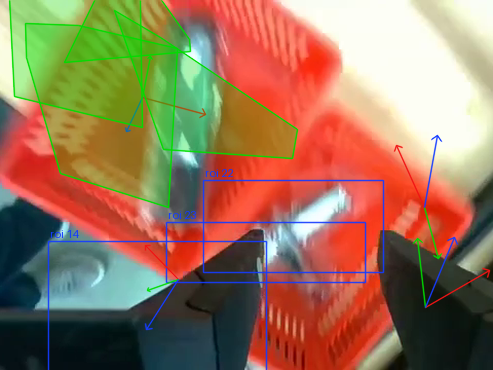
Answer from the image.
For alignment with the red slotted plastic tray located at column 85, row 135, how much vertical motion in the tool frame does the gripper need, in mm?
up by 13
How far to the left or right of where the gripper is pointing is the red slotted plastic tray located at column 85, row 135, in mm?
left by 139
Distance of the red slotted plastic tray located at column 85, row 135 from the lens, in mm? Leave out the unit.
207
